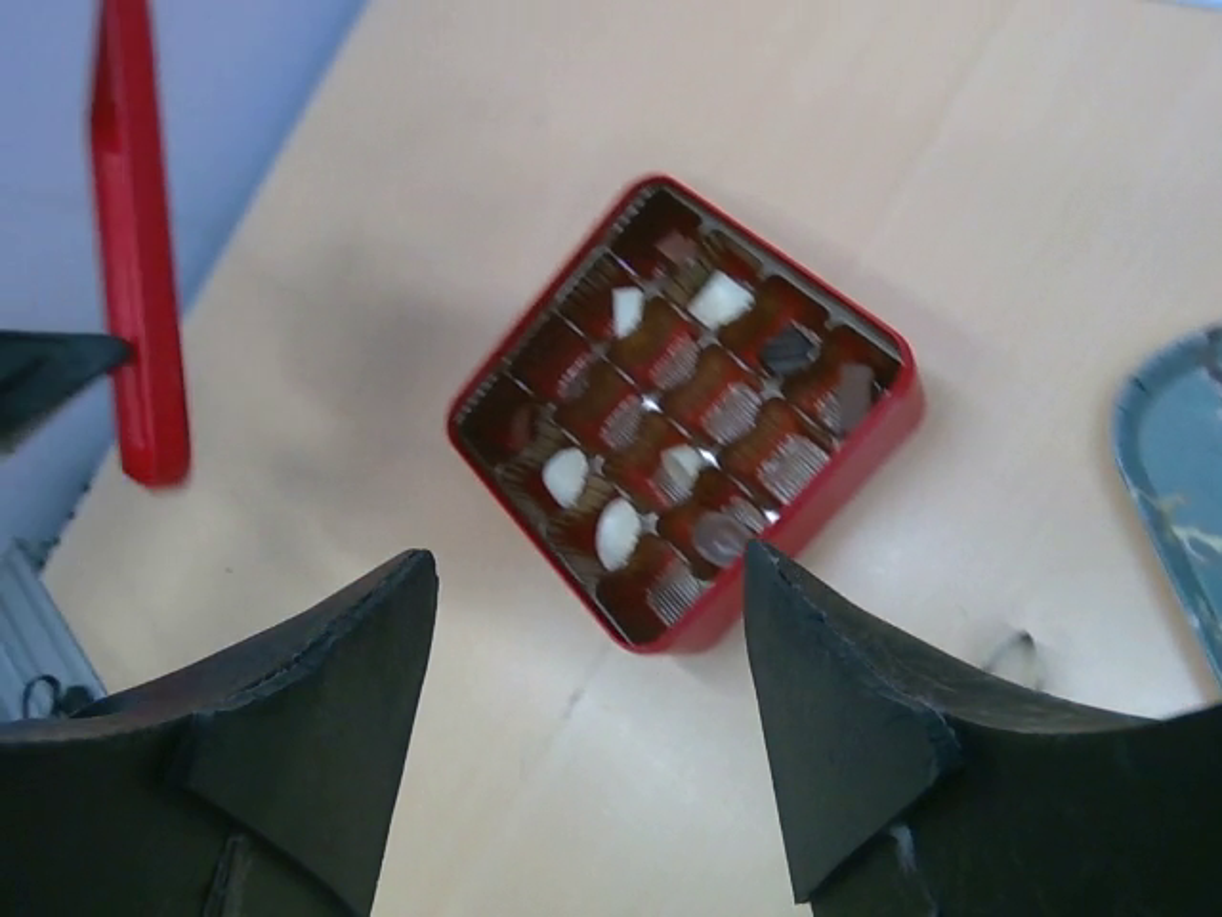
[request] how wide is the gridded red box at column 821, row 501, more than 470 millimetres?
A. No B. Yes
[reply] A
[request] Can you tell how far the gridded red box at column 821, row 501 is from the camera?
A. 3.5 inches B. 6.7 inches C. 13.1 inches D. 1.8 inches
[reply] C
